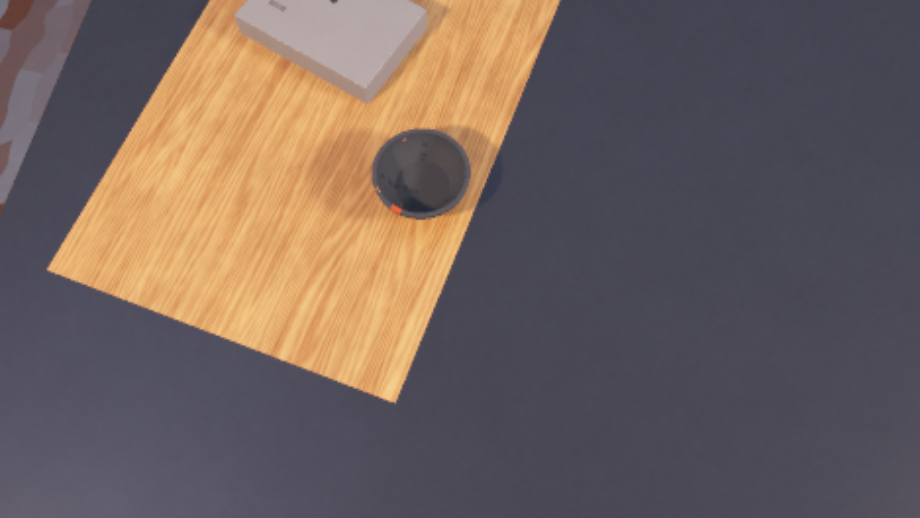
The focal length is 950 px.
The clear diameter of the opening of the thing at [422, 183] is 80 millimetres.
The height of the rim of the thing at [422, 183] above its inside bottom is 28 millimetres.
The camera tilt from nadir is 21 degrees.
